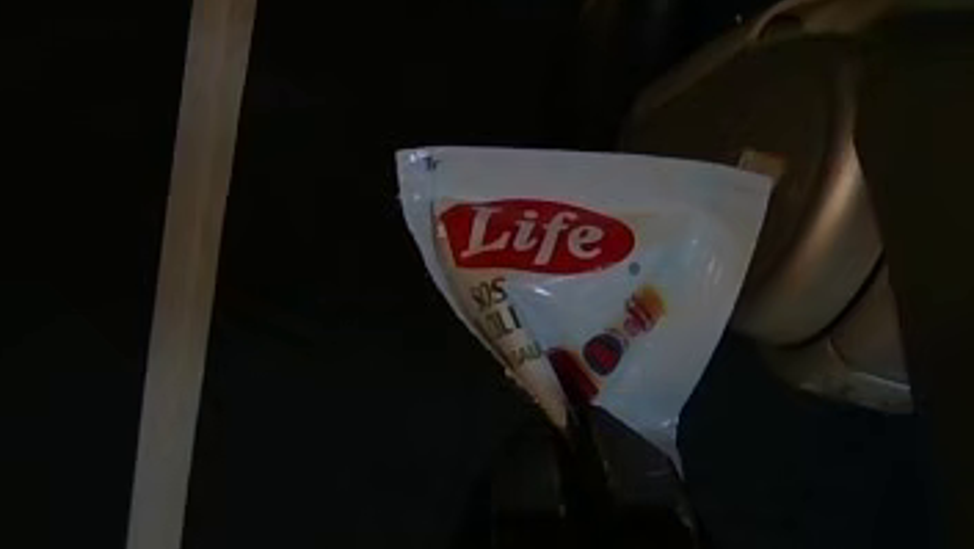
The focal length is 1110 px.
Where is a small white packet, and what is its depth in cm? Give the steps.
Location: (591, 266)
Edge pixels: (412, 232), (726, 318)
Apparent span = √((726 − 412)² + (318 − 232)²) = 326 px
Actual span ≈ 3.4 cm
Distance from the camera = focal length × actual span / apparent span = 1110 × 3.4 / 326 = 11.6 cm
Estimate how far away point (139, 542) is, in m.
0.68
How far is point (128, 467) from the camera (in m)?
0.68
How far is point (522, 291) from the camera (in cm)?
11.0
